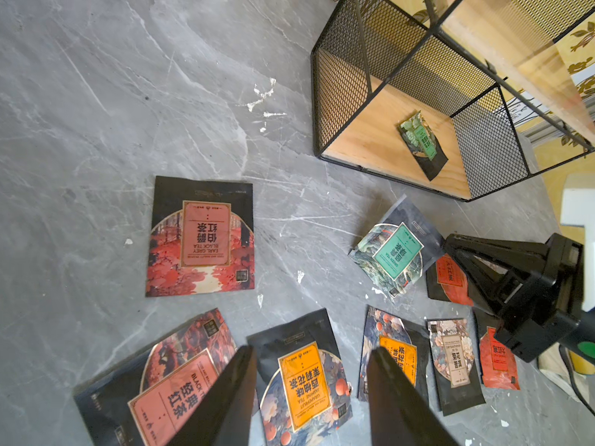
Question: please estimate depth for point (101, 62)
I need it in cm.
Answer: 21.4 centimeters

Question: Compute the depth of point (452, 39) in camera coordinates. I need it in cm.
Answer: 17.9 centimeters

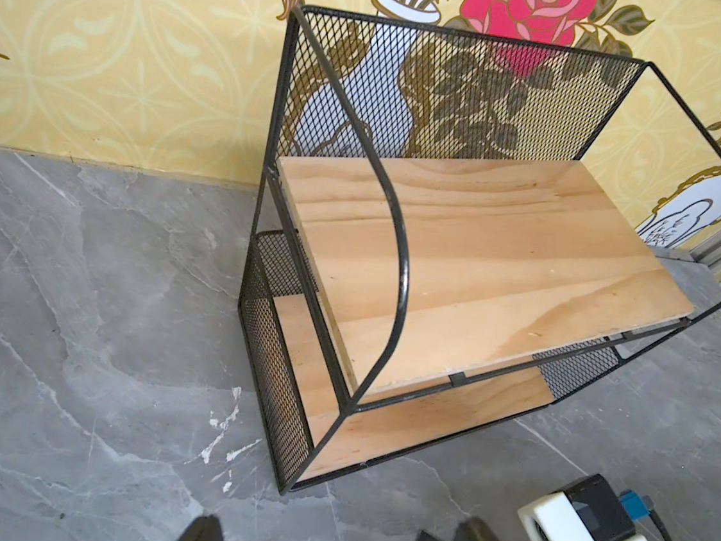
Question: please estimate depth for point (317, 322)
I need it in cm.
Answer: 22.4 centimeters

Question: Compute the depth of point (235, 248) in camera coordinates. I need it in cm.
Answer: 42.6 centimeters

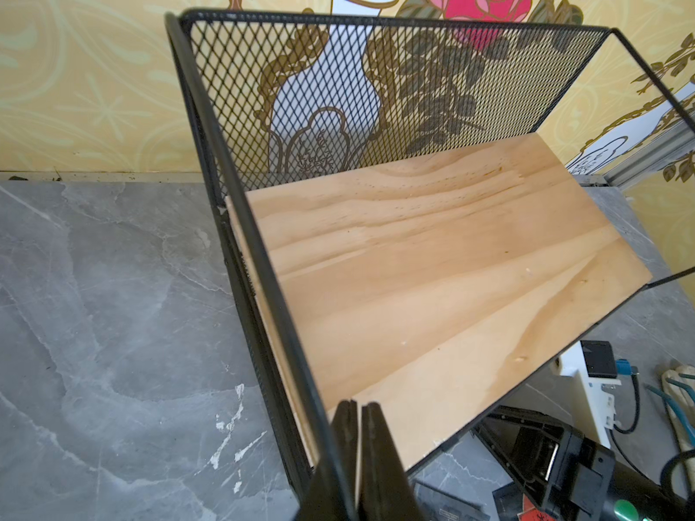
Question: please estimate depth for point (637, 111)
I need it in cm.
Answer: 45.4 centimeters

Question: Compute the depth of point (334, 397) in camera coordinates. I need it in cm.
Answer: 13.5 centimeters

